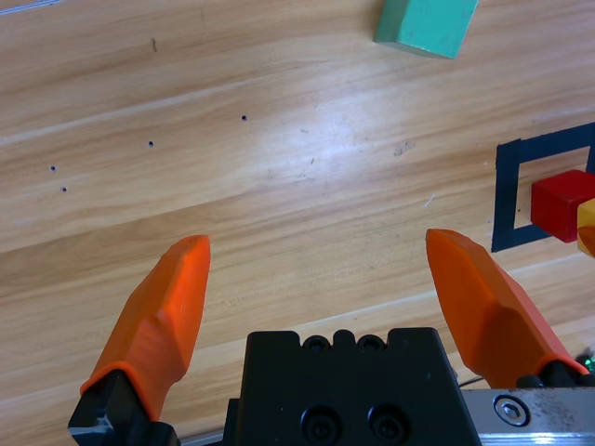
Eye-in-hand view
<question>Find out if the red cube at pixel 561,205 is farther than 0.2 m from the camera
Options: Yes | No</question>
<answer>Yes</answer>
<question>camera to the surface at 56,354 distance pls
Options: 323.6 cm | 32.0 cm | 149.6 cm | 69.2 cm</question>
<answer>32.0 cm</answer>
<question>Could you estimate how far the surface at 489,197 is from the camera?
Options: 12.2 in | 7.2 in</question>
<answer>12.2 in</answer>
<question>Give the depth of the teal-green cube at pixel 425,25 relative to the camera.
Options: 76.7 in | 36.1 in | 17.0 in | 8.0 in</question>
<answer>8.0 in</answer>
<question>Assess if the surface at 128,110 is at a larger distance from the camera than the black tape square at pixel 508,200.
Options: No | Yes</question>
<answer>No</answer>
